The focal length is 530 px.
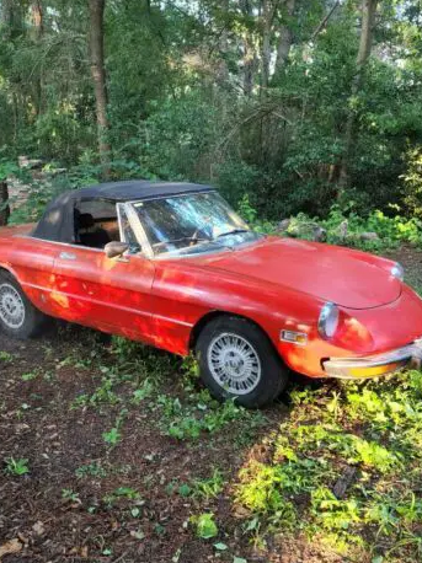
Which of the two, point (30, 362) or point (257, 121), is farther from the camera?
point (257, 121)

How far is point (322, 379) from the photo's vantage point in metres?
4.17

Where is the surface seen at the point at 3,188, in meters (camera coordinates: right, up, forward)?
(-4.86, 2.16, 12.45)

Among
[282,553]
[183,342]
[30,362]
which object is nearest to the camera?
[282,553]

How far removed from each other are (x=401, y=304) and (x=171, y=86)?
41.4ft

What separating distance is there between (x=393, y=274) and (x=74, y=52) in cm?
1069

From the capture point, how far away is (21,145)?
13.7 meters

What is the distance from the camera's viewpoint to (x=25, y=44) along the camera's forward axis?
1396 cm

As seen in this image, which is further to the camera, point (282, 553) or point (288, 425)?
point (288, 425)

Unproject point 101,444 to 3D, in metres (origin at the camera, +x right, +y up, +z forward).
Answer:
(-0.75, -1.11, 3.54)

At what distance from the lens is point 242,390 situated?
12.4 feet

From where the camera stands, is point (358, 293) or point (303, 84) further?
point (303, 84)

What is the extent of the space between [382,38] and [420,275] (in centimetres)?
1933

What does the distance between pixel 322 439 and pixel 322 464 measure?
0.28 metres

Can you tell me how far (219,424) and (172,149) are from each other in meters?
8.27

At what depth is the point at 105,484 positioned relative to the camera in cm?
312

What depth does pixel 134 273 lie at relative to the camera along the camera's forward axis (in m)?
4.23

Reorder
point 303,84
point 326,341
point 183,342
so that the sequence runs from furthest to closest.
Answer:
point 303,84
point 183,342
point 326,341

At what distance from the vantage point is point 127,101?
13776 millimetres

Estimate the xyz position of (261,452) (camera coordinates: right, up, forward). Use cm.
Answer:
(32, -109, 330)

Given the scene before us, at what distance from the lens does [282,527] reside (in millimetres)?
2683

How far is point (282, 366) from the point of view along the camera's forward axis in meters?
3.60

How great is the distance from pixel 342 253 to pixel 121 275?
1.90m
